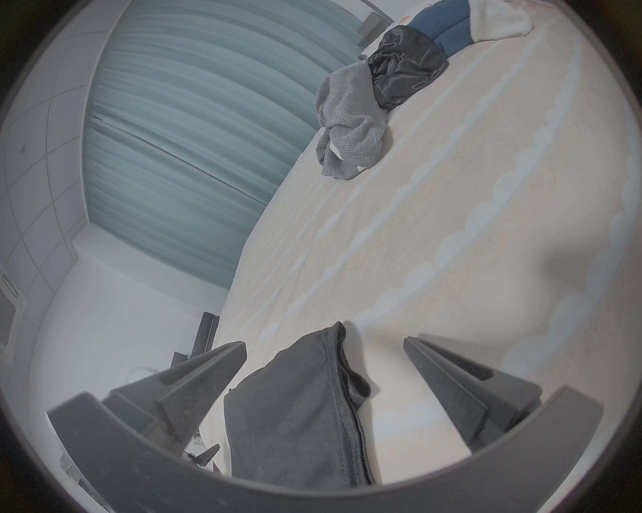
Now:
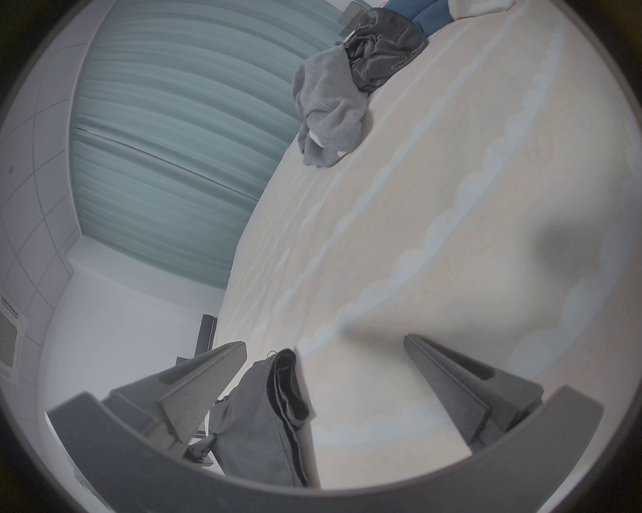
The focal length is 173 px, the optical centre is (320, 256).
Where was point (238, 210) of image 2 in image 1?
[246, 210]
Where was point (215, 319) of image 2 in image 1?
[216, 317]
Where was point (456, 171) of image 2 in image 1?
[469, 199]
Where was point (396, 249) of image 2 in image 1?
[412, 264]
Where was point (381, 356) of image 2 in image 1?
[396, 357]
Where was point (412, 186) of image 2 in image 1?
[429, 208]
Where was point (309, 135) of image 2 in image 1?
[329, 147]
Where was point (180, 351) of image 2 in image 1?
[178, 348]
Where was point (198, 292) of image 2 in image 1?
[200, 289]
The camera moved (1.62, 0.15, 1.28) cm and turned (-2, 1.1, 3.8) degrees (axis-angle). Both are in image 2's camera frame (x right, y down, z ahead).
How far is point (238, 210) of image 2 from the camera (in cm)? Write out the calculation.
In image 1: (246, 210)
Lens distortion: small
Corrected for the turn = (246, 210) rotated by (2, -1.1, -3.8) degrees = (238, 208)
Shift in y = 208 − 210 = -2 px, too small to triangulate
Depth ≈ 155.7 cm
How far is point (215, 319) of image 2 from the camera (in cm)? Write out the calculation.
In image 1: (216, 317)
Lens distortion: too large to triangulate
Depth ≈ 213.3 cm
